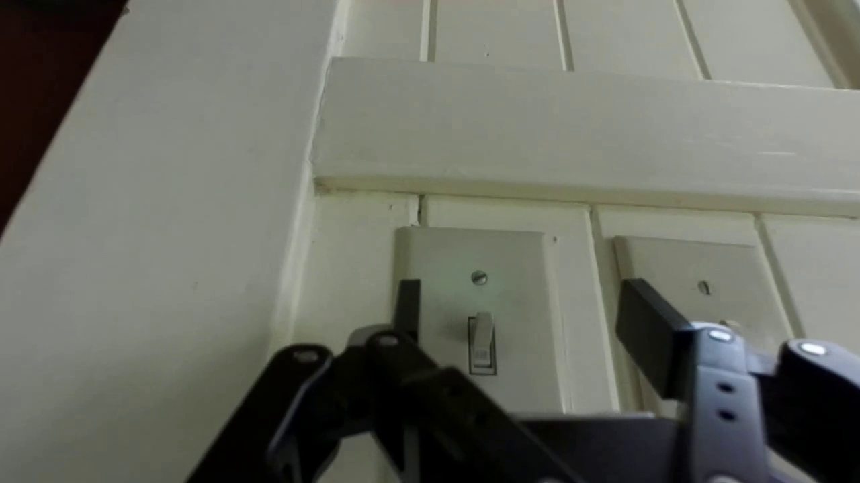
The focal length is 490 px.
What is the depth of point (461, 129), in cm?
23.5
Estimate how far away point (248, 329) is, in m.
0.18
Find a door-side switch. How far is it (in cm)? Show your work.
Location: (482, 339)
Edges: (480, 312), (482, 375)
Size in the image = sqrt((482 - 480)**2 + (375 - 312)**2) = 63 px
Physical size ~ 2.5 cm
Depth = focal length * physical size / size in the image = 490 * 2.5 / 63 = 19.4 cm
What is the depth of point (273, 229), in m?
0.20
